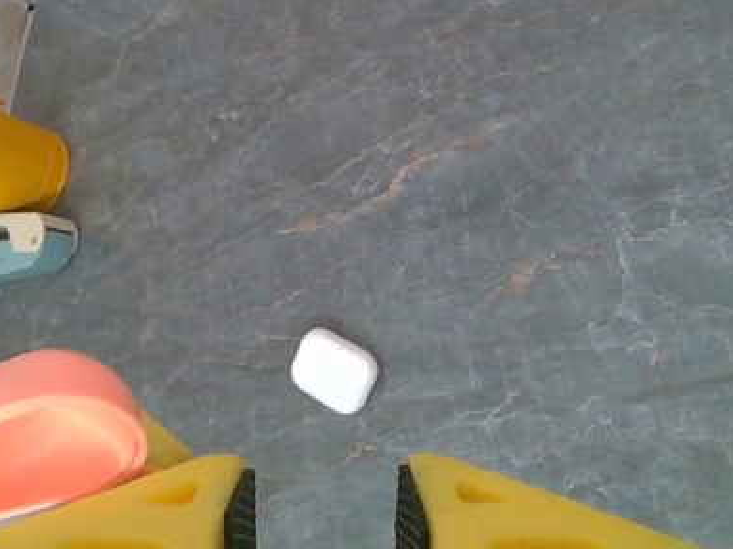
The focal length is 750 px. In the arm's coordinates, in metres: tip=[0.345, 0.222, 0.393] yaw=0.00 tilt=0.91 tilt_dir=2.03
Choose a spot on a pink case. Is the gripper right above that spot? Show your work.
Pink case: at (41, 431)
Where the gripper would land: (675, 466)
Offset right in the picture: about -0.031 m
Offset up in the picture: about 0.006 m
Picture right, in the arm's axes = (cos(yaw), sin(yaw)) = (cos(0.00), sin(0.00)) = (1.000, 0.000)
Picture up, in the arm's axes = (-sin(yaw), cos(yaw)) = (0.000, 1.000)
Move = offset right * picture right + offset up * picture up = -0.031 * (1.000, 0.000) + 0.006 * (0.000, 1.000) = (-0.031, 0.006) m
New position = tip + move = (0.345, 0.222) + (-0.031, 0.006) = (0.314, 0.228) m
Length of the move = sqrt((-0.031)^2 + 0.006^2) = 0.032 m
Lined up (within 0.02 m)? 0.032 >= 0.02, so no
